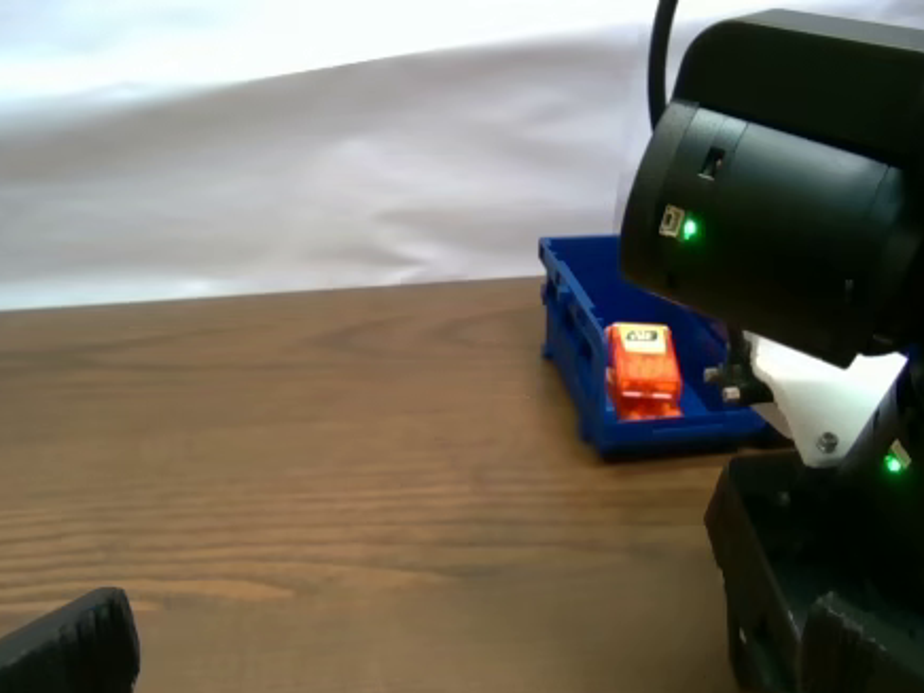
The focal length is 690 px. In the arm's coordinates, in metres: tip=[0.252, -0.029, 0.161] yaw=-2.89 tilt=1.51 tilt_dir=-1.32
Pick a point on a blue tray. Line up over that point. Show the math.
Blue tray: at (706, 424)
Going straight down, the gripper lands: below the picture
Gap right in the picture ≈ 0.125 m
Gap up in the picture ≈ 0.260 m
Picture right, in the arm's axes = (cos(yaw), sin(yaw)) = (cos(-2.89), sin(-2.89)) = (-0.969, -0.249)
Picture up, in the arm's axes = (-sin(yaw), cos(yaw)) = (0.249, -0.969)
Move = gap right × picture right + gap up × picture up = 0.125 × (-0.969, -0.249) + 0.260 × (0.249, -0.969) = (-0.056, -0.283) m
Goal = tip + move = (0.252, -0.029) + (-0.056, -0.283) = (0.196, -0.312) m
Distance to move = √((-0.056)² + (-0.283)²) = 0.288 m
Already lined up (within 0.02 m)? 0.288 ≥ 0.02, so no
